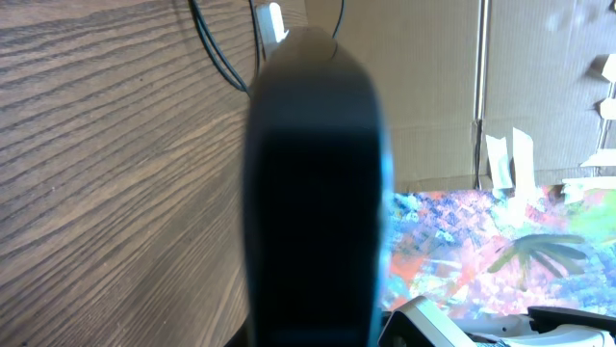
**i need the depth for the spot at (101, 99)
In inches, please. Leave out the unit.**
7.8

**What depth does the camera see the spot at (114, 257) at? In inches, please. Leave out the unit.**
7.8

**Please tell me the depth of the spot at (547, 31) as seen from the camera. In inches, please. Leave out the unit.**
29.3

